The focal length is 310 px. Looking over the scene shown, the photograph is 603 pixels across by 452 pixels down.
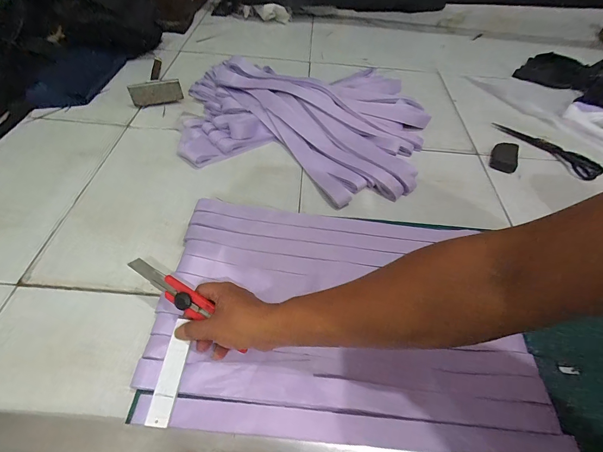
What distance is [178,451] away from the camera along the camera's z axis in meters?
0.329

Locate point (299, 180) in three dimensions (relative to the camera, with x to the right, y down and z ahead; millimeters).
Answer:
(-5, -90, 604)

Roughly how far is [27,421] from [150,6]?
3.428 ft

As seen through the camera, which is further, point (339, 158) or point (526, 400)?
point (339, 158)

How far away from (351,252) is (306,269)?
0.081 meters

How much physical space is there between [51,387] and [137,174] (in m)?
0.361

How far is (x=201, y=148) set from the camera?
24.59 inches

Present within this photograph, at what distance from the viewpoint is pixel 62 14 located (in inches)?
29.08

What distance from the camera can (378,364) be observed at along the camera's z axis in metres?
0.395

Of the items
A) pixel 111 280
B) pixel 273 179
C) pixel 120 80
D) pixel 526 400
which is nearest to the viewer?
pixel 526 400

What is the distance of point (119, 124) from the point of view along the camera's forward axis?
686 millimetres

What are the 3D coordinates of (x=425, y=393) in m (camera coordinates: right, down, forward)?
(0.152, 0.205, 0.380)

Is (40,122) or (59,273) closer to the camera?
(59,273)

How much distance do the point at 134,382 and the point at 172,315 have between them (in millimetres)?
84

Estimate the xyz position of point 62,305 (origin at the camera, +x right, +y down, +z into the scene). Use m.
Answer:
(-0.331, 0.109, 0.429)

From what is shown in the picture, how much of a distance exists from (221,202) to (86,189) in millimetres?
237

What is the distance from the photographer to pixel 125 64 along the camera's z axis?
83.1cm

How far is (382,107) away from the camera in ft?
2.395

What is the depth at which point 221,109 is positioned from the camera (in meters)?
0.702

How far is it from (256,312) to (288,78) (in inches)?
21.27

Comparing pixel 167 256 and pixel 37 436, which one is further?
pixel 167 256

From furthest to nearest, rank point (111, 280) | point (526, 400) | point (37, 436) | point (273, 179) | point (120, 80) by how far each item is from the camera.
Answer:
point (120, 80) → point (273, 179) → point (111, 280) → point (526, 400) → point (37, 436)

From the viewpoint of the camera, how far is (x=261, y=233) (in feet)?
1.684
